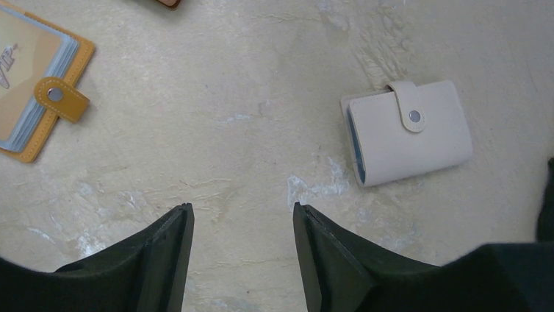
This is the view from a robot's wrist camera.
(1) How about the cream wallet, does it exceed 0.07 meters across?
Solution: yep
(2) whats closer to the camera the cream wallet or the card holder located at [66, 106]
Solution: the card holder
